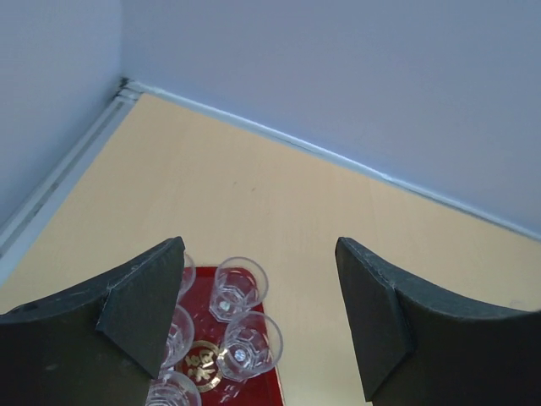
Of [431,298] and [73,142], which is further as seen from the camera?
[73,142]

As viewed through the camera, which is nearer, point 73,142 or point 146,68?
point 73,142

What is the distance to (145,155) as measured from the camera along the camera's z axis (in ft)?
1.782

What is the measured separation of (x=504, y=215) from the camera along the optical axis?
83.8 centimetres

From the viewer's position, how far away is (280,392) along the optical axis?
0.375 metres

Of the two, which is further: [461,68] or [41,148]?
[461,68]

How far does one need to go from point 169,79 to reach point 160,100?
51mm

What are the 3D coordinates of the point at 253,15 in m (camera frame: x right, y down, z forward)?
(-0.034, -0.328, 0.559)

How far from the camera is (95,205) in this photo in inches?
17.84

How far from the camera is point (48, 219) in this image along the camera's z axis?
1.420 ft

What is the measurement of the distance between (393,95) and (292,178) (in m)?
0.254

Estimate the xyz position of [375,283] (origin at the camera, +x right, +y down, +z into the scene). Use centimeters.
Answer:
(3.0, 2.2, 9.5)

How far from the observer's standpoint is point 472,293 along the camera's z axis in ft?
2.037

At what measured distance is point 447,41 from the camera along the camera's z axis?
0.554m

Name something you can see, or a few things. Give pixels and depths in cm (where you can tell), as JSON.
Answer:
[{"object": "tray", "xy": [258, 392], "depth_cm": 37.3}, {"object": "glasses", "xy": [239, 288]}]

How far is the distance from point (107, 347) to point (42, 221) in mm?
436

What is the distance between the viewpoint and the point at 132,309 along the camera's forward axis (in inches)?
3.80

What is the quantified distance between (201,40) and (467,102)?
51.7 centimetres
